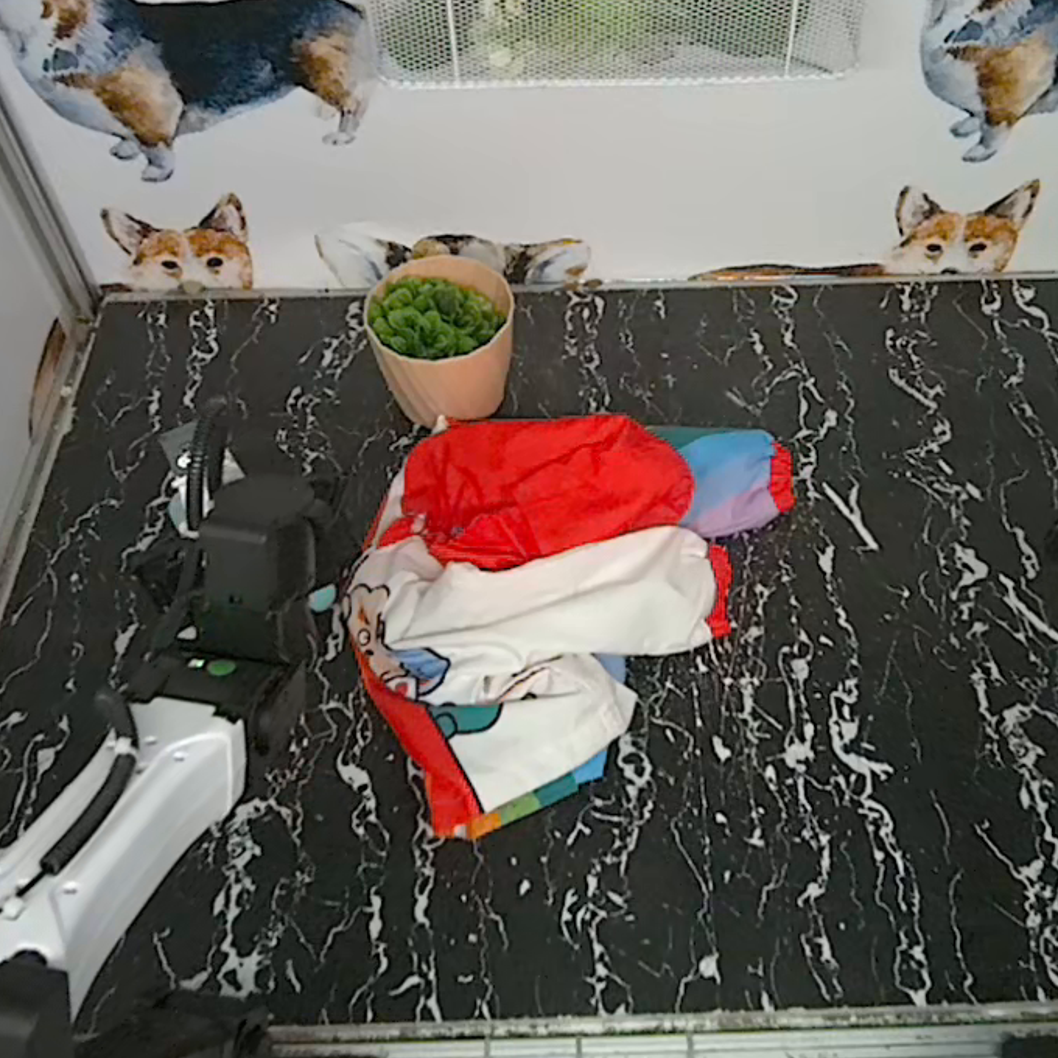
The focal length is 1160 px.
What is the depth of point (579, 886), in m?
0.847
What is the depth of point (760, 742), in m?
0.918
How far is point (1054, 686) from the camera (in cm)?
95.1
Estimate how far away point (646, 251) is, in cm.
126.4
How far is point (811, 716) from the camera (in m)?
0.931
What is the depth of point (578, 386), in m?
1.163
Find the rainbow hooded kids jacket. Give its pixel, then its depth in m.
(518, 567), 0.923 m
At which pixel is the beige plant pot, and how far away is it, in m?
(434, 392), 1.054 m
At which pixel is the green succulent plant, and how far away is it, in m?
(420, 319), 1.042 m
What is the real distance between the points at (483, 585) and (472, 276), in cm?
32.4
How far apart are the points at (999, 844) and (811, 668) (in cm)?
19.0
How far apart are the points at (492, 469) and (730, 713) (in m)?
0.291
